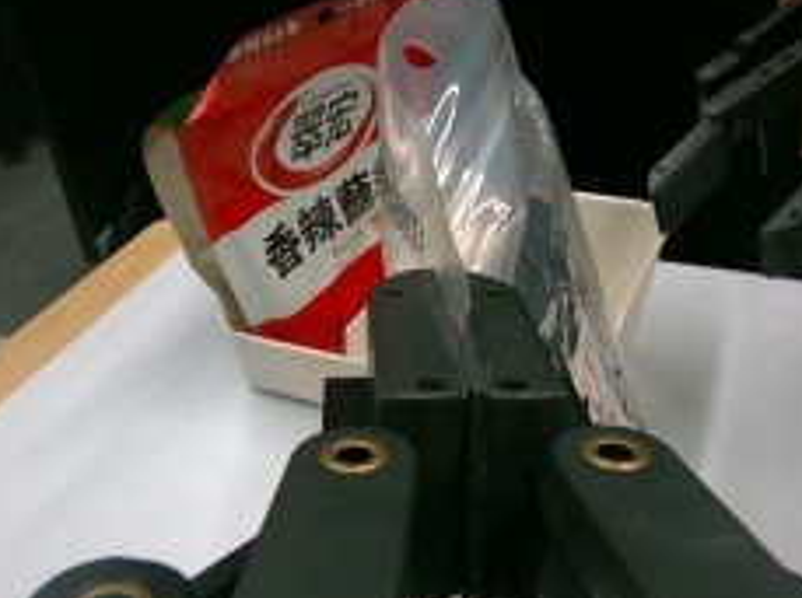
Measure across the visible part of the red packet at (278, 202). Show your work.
True size ~ 17.2 cm
Opposite edges: (252, 334), (319, 1)
Apparent size = sqrt((319 - 252)**2 + (334 - 1)**2) = 340 px
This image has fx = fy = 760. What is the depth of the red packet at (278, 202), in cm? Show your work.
Distance = focal length * true size / apparent size = 760 * 17.2 / 340 = 38.4 cm
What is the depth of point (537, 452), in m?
0.084
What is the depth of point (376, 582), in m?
0.060
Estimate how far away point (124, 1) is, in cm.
129.4
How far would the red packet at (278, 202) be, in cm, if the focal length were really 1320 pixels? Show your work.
Distance = focal length * true size / apparent size = 1320 * 17.2 / 340 = 66.8 cm
